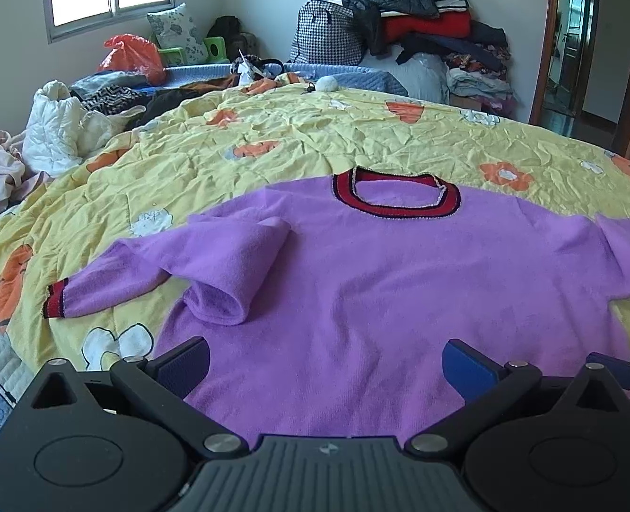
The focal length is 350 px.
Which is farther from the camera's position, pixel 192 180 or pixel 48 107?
pixel 48 107

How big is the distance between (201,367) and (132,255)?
29.0cm

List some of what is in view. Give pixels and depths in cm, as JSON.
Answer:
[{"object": "purple sweater", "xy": [356, 282], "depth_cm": 33.3}, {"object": "yellow quilt", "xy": [379, 129], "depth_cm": 64.9}, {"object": "floral cushion", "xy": [178, 30], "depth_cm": 201.3}, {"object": "houndstooth bag", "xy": [327, 33], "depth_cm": 173.0}, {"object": "white padded jacket", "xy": [55, 128], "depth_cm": 60.3}, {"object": "orange plastic bag", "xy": [133, 54], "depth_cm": 127.3}]

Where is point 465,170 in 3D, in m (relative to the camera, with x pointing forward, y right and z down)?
(0.524, 0.242, -0.139)

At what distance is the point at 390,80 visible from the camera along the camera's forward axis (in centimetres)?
107.8

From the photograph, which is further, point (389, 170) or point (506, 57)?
point (506, 57)

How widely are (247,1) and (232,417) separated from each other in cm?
319.5

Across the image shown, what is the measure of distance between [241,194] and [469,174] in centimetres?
34.9

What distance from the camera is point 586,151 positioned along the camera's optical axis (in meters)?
0.629

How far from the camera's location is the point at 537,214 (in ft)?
1.368

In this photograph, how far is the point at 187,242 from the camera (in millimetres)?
349

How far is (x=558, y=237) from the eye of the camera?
1.212 feet

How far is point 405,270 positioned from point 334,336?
0.330 ft

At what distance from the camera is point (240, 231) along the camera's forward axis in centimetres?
33.9

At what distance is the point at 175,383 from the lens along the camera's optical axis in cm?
10.6

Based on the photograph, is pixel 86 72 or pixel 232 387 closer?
pixel 232 387

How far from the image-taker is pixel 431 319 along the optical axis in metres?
0.299

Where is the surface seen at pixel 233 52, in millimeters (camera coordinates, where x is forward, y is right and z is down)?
(2406, -653, -1601)
